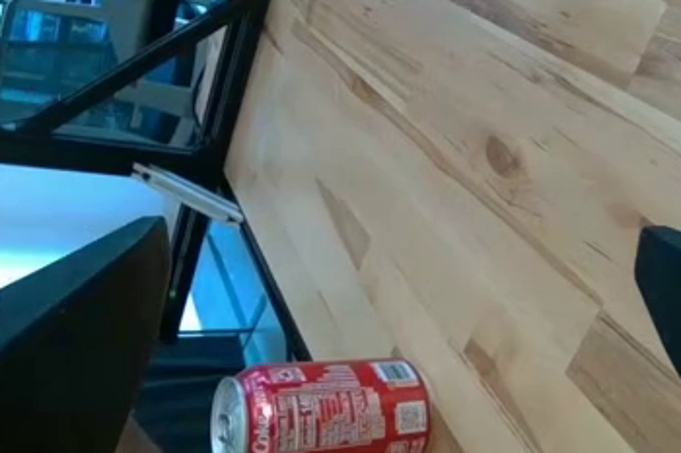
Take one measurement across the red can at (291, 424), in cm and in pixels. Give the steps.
Actual size ~ 12.9 cm
Endpoints: (213, 428), (428, 419)
Apparent size = sqrt((428 - 213)**2 + (428 - 419)**2) = 215 px
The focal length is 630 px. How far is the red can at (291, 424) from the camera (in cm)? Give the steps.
Depth = focal length * actual size / apparent size = 630 * 12.9 / 215 = 37.8 cm
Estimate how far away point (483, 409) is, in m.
0.35
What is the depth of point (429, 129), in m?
0.43
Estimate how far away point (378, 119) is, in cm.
49.1
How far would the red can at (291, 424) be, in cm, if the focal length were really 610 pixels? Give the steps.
Depth = focal length * actual size / apparent size = 610 * 12.9 / 215 = 36.6 cm
